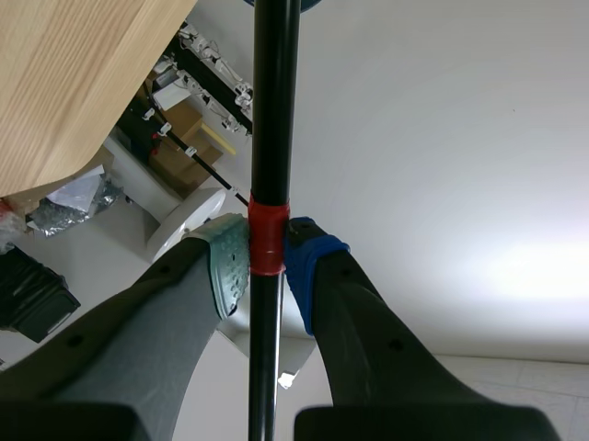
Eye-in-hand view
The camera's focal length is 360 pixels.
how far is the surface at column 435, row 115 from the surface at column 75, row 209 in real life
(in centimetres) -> 170.9 cm
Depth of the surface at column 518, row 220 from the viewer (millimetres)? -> 1346 mm
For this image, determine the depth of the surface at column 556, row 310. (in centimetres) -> 154.2 cm
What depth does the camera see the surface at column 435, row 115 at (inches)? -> 49.3 in
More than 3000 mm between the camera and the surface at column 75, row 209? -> no
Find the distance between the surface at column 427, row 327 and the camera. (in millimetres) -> 2328 mm
